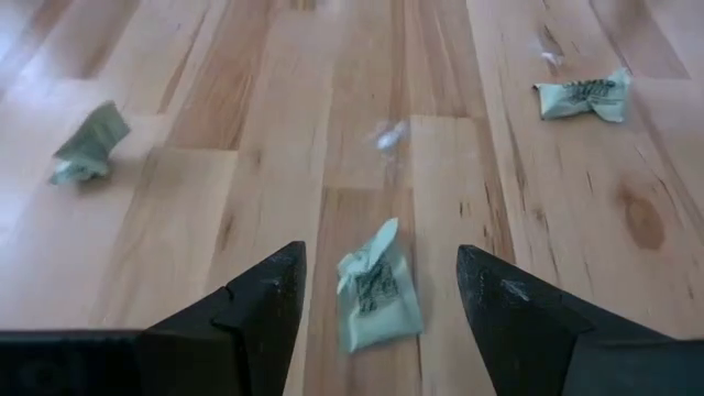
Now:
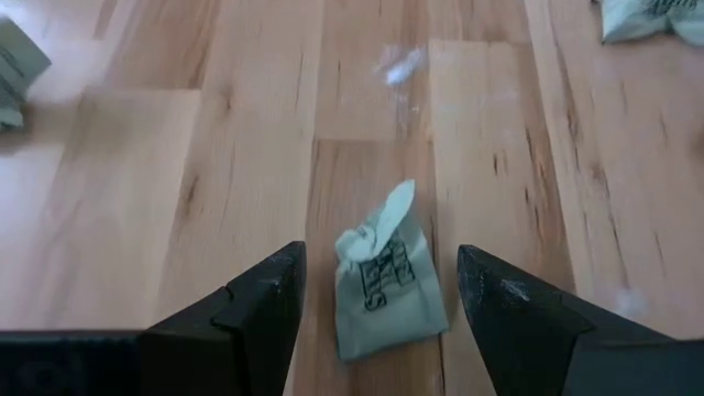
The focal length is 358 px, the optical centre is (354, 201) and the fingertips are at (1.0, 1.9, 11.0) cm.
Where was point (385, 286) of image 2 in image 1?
[375, 296]
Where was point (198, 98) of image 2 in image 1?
[235, 157]
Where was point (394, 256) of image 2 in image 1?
[382, 274]
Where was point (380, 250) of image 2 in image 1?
[371, 268]
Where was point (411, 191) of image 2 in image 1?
[396, 226]
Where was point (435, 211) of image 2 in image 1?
[414, 243]
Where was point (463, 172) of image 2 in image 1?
[436, 213]
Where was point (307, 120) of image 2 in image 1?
[317, 174]
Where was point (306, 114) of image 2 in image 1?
[316, 170]
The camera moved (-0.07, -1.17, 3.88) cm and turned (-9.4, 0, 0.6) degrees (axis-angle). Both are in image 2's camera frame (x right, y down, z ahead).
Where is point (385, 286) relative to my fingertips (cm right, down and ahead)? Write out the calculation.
In image 1: (375, 296)
Lens distortion: small
Without the rotation = (375, 296) rotated by (9.4, 0, -0.6) degrees = (375, 235)
Disparity in y = 235 - 286 = -51 px
Pixels from centre = 235 - 201 = 34 px
Depth = (focal length * move down - pixels from centre * move ahead) / disparity = (358 * (-1.17) - 34 * 3.88) / (-51) = (-418.86 - 131.92) / (-51) = -550.78 / (-51) = 10.8 cm
Right of the camera = (x - centre x) * depth / focal length = (385 - 354) * 10.8 / 358 = 0.9 cm
Down from the camera = (y - centre y) * depth / focal length = (286 - 201) * 10.8 / 358 = 2.6 cm
From the fingertips = (right, down, depth) - fingertips = (0.9, 2.6, 10.8) - (1.0, 1.9, 11.0) = (-0.1, 0.7, -0.2) cm
Between the fingers? yes
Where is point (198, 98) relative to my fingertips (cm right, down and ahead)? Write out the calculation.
In image 1: (235, 157)
Lens distortion: small
Without the rotation = (235, 157) rotated by (9.4, 0, -0.6) degrees = (230, 97)
Disparity in x = 230 - 198 = 32 px
Pixels from centre = 230 - 354 = -124 px
Depth = (focal length * move right - pixels from centre * move ahead) / disparity = (358 * (-0.07) - (-124) * 3.88) / 32 = (-25.06 - (-481.12)) / 32 = 456.06 / 32 = 14.3 cm
Right of the camera = (x - centre x) * depth / focal length = (198 - 354) * 14.3 / 358 = -6.2 cm
Down from the camera = (y - centre y) * depth / focal length = (98 - 201) * 14.3 / 358 = -4.1 cm
From the fingertips = (right, down, depth) - fingertips = (-6.2, -4.1, 14.3) - (1.0, 1.9, 11.0) = (-7.2, -6.0, 3.3) cm
Between the fingers? no
